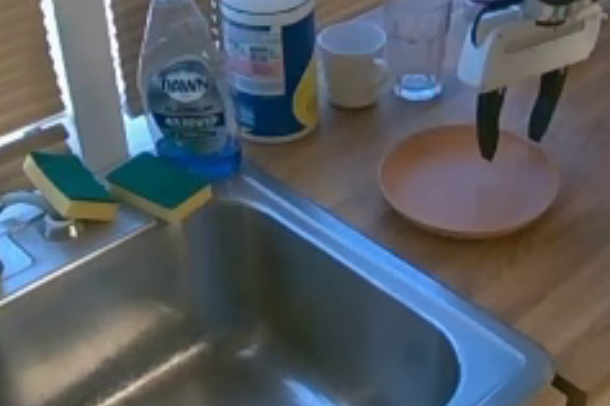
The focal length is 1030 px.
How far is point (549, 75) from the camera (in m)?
1.160
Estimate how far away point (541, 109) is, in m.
1.179
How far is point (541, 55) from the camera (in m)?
1.107
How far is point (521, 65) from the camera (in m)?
1.087
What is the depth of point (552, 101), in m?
1.170
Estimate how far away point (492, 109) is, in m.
1.101
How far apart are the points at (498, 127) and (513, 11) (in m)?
0.132
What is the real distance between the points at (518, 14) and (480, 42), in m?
0.057
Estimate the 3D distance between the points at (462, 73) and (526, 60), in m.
0.076
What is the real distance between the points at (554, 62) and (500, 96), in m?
0.080
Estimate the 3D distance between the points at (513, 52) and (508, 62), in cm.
1.2
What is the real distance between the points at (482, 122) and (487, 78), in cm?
8.2
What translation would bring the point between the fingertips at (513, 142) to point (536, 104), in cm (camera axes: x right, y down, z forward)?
2.9, -4.3, 1.4
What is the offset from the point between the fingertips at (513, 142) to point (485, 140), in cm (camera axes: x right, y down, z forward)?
-3.7, -0.5, -3.9
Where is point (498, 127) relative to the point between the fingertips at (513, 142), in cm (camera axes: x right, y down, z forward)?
-2.5, -2.0, -5.4
